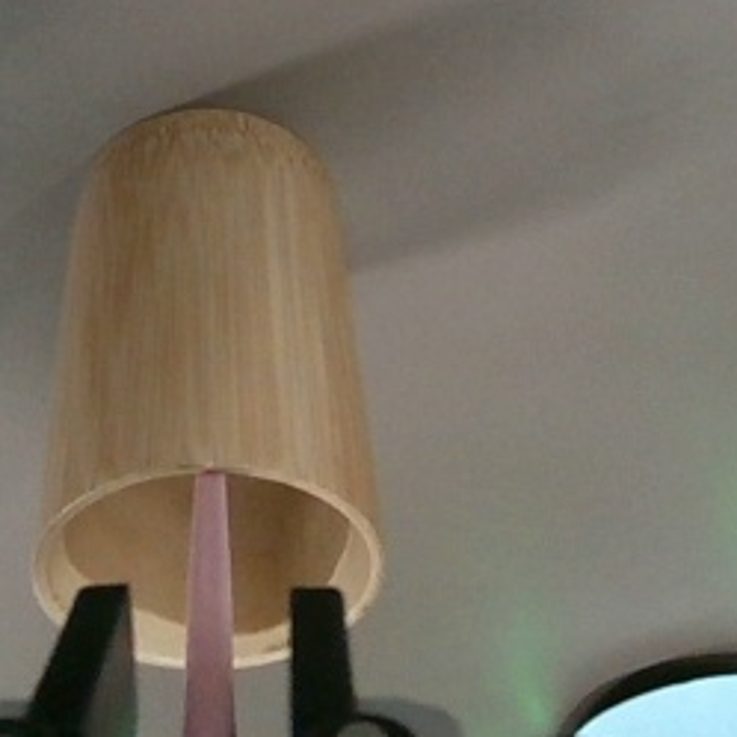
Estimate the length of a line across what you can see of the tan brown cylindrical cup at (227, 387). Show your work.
Real size ~ 7.3 cm
Edges: (57, 387), (359, 387)
Size in the image = 359 - 57 = 302 px
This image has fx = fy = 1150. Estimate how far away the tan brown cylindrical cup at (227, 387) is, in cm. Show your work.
Depth = focal length * real size / size in the image = 1150 * 7.3 / 302 = 27.8 cm
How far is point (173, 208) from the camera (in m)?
0.298
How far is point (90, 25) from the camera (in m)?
0.309
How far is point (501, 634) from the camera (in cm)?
53.3
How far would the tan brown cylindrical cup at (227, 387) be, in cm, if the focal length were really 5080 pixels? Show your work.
Depth = focal length * real size / size in the image = 5080 * 7.3 / 302 = 122.8 cm
